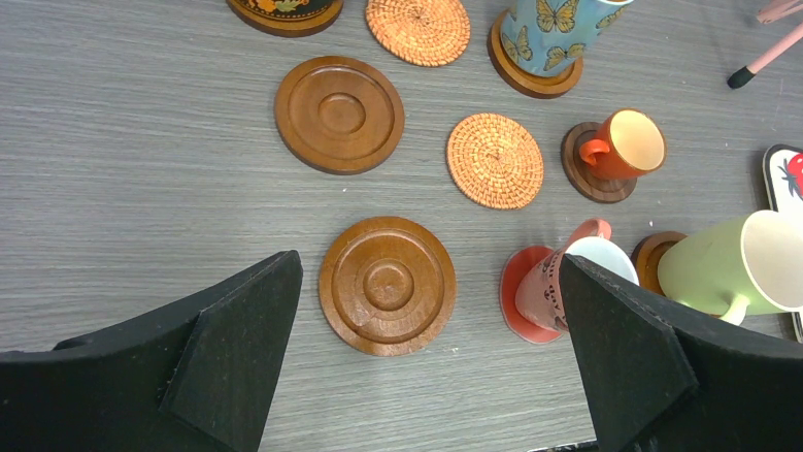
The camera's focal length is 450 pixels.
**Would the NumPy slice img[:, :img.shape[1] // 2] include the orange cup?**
No

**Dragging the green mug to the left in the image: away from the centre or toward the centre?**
Toward the centre

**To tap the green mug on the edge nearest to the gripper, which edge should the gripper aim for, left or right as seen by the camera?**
Left

